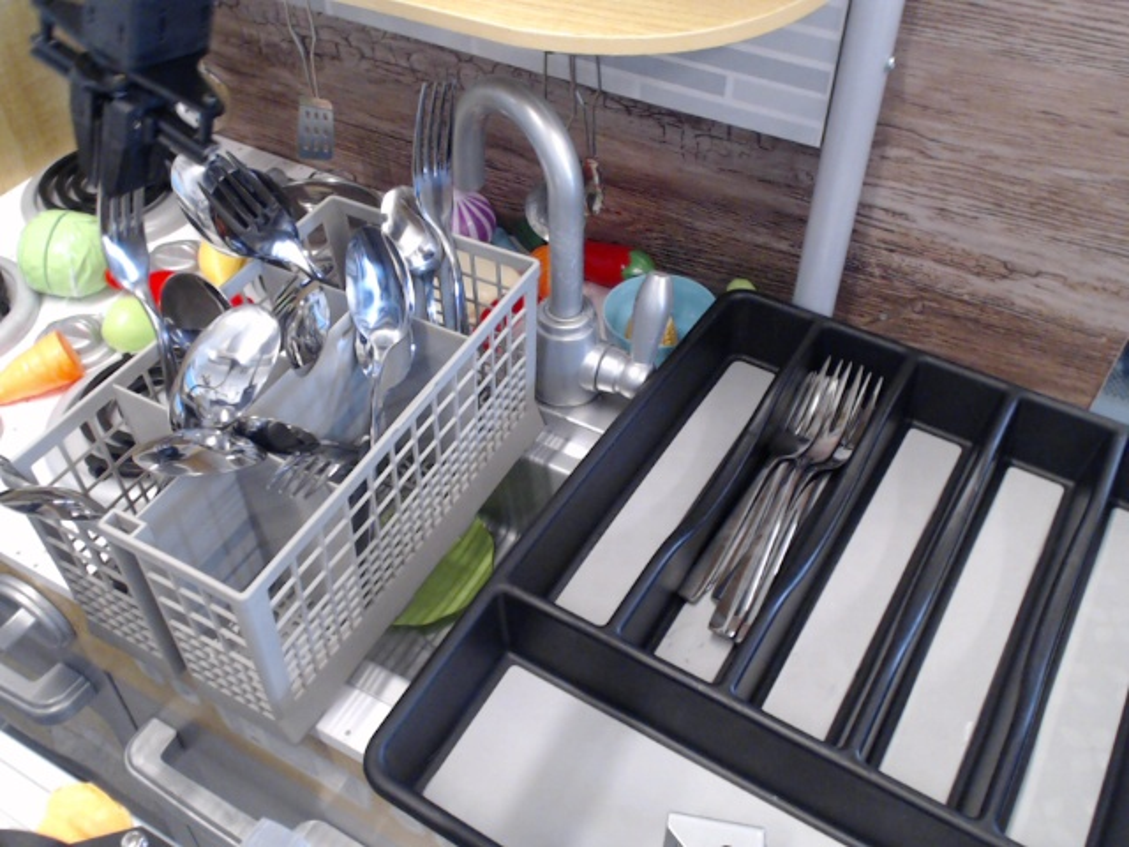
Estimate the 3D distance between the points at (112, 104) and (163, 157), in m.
0.04
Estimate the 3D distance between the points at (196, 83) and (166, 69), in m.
0.01
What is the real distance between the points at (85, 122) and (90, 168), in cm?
2.4
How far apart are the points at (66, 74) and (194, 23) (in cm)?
5.9
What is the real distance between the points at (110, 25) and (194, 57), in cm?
3.8
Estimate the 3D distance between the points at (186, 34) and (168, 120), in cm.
3.7
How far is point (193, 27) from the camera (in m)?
0.46
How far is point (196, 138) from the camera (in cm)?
45.0
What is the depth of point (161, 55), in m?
0.45
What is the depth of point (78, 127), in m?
0.47
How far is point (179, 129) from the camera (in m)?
0.45
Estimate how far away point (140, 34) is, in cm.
43.3
